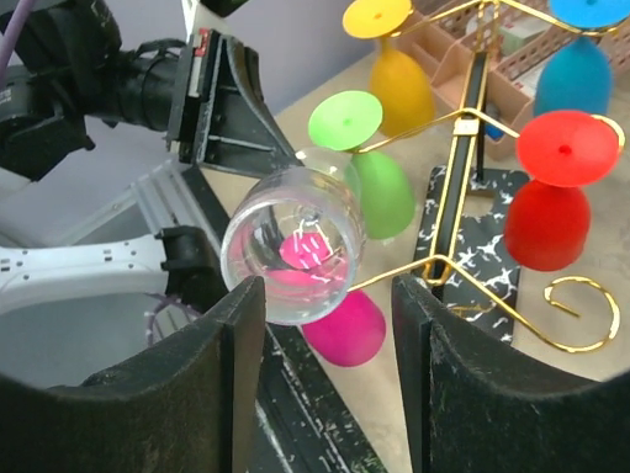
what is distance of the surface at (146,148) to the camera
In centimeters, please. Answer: Close to 85.6 cm.
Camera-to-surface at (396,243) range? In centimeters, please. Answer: Maybe 70.7 cm.
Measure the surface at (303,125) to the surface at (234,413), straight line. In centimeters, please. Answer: 79.9 cm or so.
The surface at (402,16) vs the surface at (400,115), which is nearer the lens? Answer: The surface at (402,16), by the look of it.
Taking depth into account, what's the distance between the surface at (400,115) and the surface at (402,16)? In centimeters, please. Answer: Around 12.6 cm.
